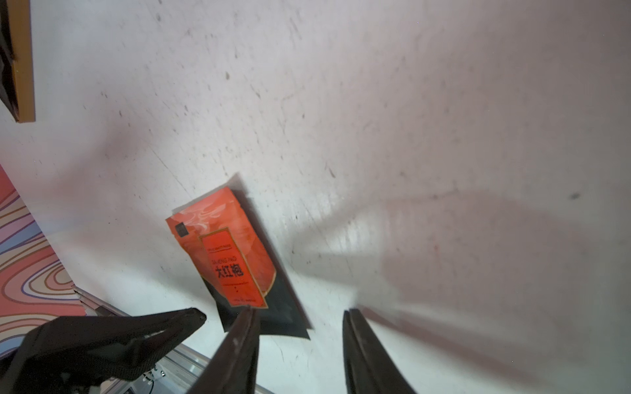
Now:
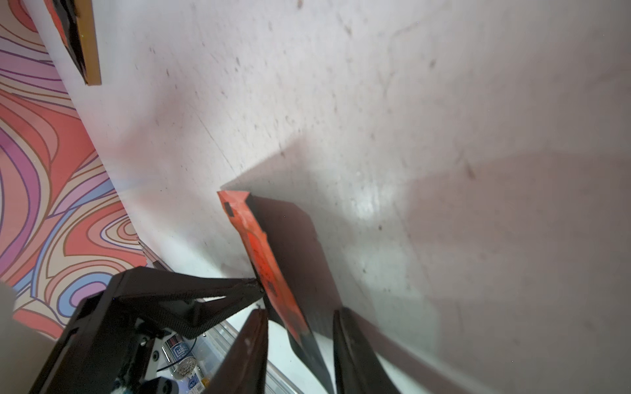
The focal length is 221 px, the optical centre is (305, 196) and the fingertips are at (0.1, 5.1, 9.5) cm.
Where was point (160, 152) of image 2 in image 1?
[109, 184]
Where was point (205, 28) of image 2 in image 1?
[157, 83]
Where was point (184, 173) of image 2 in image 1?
[137, 201]
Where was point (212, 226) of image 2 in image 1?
[167, 248]
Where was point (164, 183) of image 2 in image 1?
[113, 215]
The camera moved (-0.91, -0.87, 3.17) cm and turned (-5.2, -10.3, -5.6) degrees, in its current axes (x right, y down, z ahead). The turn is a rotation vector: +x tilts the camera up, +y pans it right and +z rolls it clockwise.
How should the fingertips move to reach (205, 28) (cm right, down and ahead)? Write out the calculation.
Same point in image 1: (157, 83)
Lens distortion: small
Without the rotation = (157, 83) rotated by (5.2, 10.3, 5.6) degrees = (215, 57)
Disparity in y = 57 - 28 = 29 px
Pixels from centre = 57 - 196 = -139 px
Depth = (focal length * move down - pixels from centre * move ahead) / disparity = (221 * (-0.87) - (-139) * 3.17) / 29 = (-192.27 - (-440.63)) / 29 = 248.36 / 29 = 8.6 cm
Right of the camera: about -3.9 cm
Down from the camera: about -6.1 cm
From the fingertips = (right, down, depth) - fingertips = (-3.9, -6.1, 8.6) - (0.1, 5.1, 9.5) = (-4.0, -11.2, -0.9) cm
Between the fingers? no
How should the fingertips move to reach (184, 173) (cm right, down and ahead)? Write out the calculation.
Same point in image 1: (137, 201)
Lens distortion: small
Without the rotation = (137, 201) rotated by (5.2, 10.3, 5.6) degrees = (193, 168)
Disparity in x = 193 - 184 = 9 px, too small to triangulate
Estimated depth: about 17.2 cm
Right of the camera = (x - centre x) * depth / focal length = (184 - 305) * 17.2 / 221 = -9.4 cm
Down from the camera = (y - centre y) * depth / focal length = (173 - 196) * 17.2 / 221 = -1.8 cm
From the fingertips = (right, down, depth) - fingertips = (-9.4, -1.8, 17.2) - (0.1, 5.1, 9.5) = (-9.5, -6.9, 7.7) cm
Between the fingers? no
